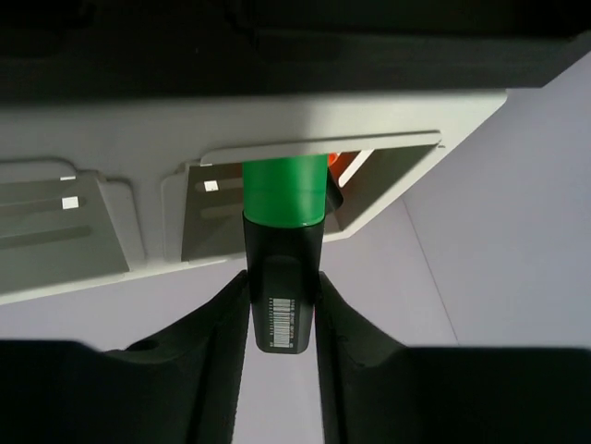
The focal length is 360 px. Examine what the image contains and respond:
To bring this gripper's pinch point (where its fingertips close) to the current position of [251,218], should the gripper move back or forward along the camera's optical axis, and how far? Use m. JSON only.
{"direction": "back", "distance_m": 0.039}

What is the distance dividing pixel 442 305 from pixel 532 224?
196 mm

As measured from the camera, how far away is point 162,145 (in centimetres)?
7.2

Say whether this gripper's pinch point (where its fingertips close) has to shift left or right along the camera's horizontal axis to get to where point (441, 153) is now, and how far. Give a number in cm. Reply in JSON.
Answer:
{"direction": "right", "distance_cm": 5.4}

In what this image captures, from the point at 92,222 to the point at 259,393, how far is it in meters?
0.36

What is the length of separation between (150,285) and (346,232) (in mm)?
338

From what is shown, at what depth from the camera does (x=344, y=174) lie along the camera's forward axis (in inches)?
6.22

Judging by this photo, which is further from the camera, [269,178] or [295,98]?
[269,178]

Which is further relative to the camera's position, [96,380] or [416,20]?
[416,20]

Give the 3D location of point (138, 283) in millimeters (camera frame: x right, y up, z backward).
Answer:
(-189, -67, -433)

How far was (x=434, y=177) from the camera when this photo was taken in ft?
1.65

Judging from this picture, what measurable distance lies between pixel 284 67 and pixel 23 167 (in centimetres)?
5.1

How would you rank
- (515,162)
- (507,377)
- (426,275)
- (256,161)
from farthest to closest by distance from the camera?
(426,275), (515,162), (256,161), (507,377)

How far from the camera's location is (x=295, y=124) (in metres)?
0.08

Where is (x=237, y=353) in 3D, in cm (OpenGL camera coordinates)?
(-1.9, -4.2, -12.0)

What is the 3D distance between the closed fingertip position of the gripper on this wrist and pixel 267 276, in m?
0.03

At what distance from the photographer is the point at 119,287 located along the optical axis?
42.5 cm

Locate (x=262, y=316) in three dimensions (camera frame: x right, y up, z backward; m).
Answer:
(-0.012, -0.032, -0.131)

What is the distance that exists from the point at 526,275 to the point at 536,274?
1.2 centimetres

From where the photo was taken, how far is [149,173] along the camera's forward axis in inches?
3.14

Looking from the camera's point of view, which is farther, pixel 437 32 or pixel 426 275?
pixel 426 275

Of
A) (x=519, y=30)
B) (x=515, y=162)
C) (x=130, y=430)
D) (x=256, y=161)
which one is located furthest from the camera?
(x=515, y=162)

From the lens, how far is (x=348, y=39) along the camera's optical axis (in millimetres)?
59

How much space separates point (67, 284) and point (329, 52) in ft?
0.41

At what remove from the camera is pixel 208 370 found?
0.09 meters

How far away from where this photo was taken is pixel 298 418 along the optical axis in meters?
0.44

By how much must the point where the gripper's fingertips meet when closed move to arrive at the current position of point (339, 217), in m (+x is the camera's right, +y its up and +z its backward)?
(0.027, 0.021, -0.020)
